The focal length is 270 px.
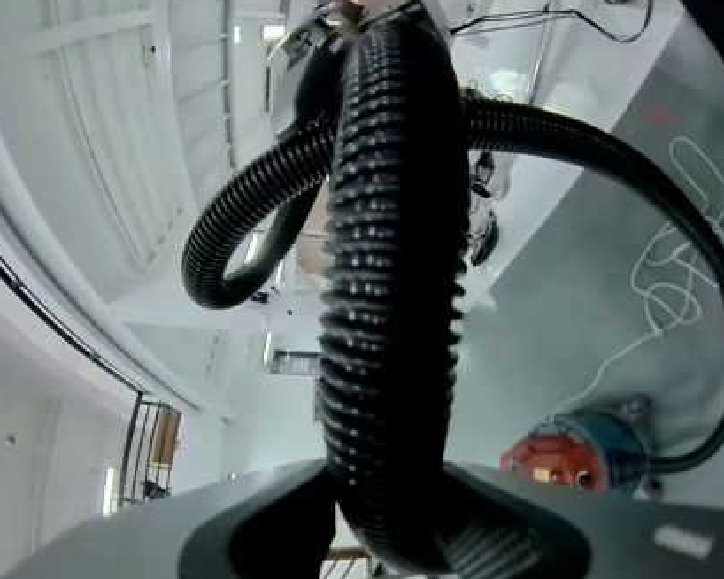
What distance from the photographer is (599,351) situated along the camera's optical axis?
0.757 m

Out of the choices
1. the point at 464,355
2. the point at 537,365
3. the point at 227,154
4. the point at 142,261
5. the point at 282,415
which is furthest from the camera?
the point at 282,415

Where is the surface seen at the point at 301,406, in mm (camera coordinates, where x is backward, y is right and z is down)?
(-4757, -1182, 2216)

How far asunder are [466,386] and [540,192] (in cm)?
127.5

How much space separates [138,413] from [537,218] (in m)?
5.300

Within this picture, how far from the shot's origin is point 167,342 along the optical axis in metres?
2.287

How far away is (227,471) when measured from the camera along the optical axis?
3.756 meters

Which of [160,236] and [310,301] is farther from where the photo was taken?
[160,236]

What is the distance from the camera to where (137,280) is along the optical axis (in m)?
1.573

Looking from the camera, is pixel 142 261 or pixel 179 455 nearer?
pixel 142 261

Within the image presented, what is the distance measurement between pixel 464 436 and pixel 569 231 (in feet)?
4.549

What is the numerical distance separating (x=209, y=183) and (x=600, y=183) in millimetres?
1741

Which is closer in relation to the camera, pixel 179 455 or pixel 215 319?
pixel 215 319

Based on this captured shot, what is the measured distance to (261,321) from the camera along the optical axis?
1604 millimetres

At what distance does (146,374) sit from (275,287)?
190.9 centimetres

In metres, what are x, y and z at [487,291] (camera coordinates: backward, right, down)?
(-1.556, 0.775, -0.002)

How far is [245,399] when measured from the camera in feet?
15.506

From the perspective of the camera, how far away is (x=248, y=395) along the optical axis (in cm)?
478.0

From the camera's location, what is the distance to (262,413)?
15.016 ft

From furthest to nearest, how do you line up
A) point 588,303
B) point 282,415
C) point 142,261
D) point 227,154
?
1. point 282,415
2. point 142,261
3. point 227,154
4. point 588,303

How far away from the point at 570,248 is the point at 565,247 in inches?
1.32

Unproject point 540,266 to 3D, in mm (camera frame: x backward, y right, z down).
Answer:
(-1135, 850, -131)

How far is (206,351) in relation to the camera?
11.743 feet
